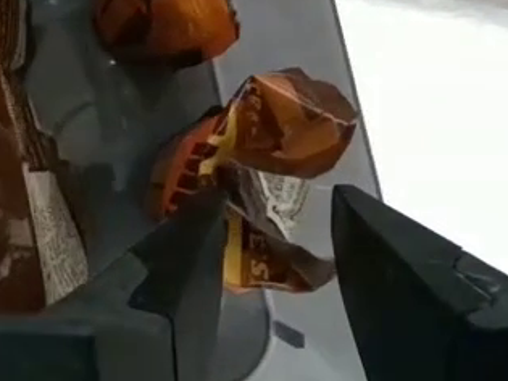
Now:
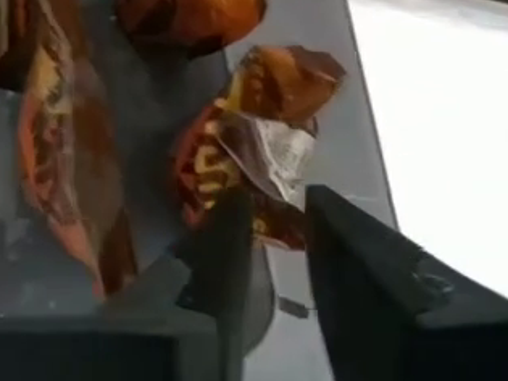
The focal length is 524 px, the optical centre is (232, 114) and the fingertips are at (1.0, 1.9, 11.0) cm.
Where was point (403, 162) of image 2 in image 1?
[408, 178]
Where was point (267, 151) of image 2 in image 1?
[263, 185]
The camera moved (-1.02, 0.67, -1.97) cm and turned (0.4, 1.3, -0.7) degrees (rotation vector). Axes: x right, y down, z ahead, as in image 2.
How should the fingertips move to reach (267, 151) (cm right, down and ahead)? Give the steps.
In image 1: (263, 185)
Lens distortion: small
With the camera's turn undone = (263, 185) rotated by (-0.4, -1.3, 0.7) degrees = (250, 189)
Disparity in y = 189 − 151 = 38 px
Pixels from centre = 189 − 114 = 75 px
Depth = (focal length × move down − pixels from centre × move ahead) / disparity = (524 × 0.67 − 75 × (-1.97)) / 38 = (351.08 − (-147.75)) / 38 = 498.83 / 38 = 13.1 cm
Right of the camera = (x − centre x) × depth / focal length = (267 − 232) × 13.1 / 524 = 0.9 cm
Down from the camera = (y − centre y) × depth / focal length = (151 − 114) × 13.1 / 524 = 0.9 cm
Offset = (right, down, depth) − fingertips = (0.9, 0.9, 13.1) − (1.0, 1.9, 11.0) = (-0.1, -1.0, 2.1) cm
Is that point where the fingertips would close? no
